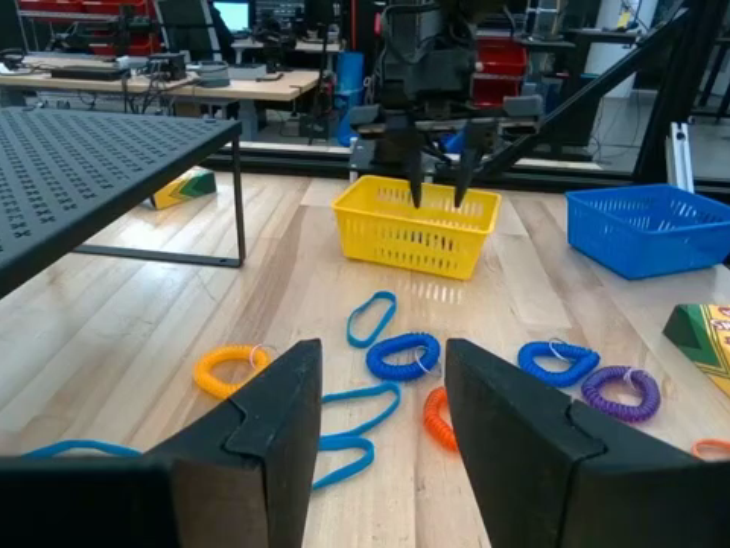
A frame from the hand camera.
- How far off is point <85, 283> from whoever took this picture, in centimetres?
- 43.2cm
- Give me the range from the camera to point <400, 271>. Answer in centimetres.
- 48.1cm
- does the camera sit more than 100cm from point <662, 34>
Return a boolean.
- False
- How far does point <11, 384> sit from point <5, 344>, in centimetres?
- 5.3cm
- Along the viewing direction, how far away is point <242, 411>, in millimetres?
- 71mm
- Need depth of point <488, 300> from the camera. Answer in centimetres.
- 44.4cm
